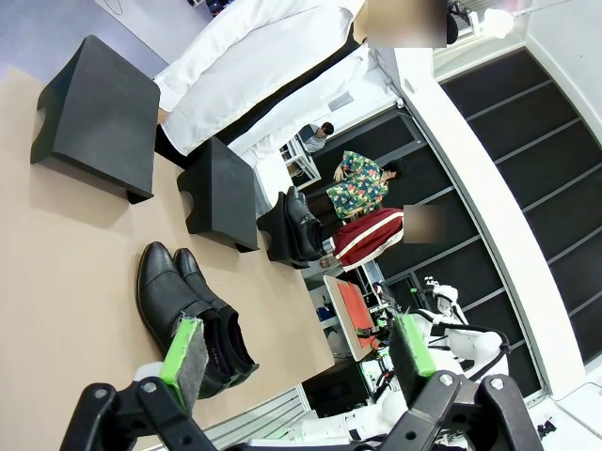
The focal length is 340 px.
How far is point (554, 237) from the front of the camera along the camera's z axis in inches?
143.77

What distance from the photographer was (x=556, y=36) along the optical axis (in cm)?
329.5

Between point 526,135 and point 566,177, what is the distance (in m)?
0.842

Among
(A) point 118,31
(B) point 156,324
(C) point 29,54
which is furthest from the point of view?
(A) point 118,31

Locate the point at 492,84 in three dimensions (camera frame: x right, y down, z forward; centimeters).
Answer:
(298.4, -228.3, 438.4)

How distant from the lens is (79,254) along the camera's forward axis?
1.371 feet

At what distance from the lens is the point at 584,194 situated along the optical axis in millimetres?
3510

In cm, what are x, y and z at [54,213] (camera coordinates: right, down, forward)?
(-35.1, -2.4, 39.7)

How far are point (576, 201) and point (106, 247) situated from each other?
512.2 cm

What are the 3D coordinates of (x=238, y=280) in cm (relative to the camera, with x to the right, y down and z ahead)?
(-15.7, 12.6, 85.0)

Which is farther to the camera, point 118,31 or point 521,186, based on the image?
point 521,186

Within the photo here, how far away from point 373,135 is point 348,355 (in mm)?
4057

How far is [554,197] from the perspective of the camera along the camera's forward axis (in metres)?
3.727

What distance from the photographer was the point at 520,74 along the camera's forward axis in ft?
13.753

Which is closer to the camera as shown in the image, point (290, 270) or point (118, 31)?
point (290, 270)

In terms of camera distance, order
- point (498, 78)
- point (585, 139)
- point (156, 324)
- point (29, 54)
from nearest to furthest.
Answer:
point (156, 324), point (29, 54), point (585, 139), point (498, 78)

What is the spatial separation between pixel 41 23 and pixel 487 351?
2.476 m

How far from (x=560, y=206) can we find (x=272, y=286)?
4492 millimetres

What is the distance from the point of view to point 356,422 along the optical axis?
0.935 m

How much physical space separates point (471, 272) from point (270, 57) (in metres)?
4.413

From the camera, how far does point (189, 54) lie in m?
0.722

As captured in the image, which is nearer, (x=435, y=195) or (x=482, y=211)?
(x=482, y=211)

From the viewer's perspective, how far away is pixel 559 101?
12.575ft
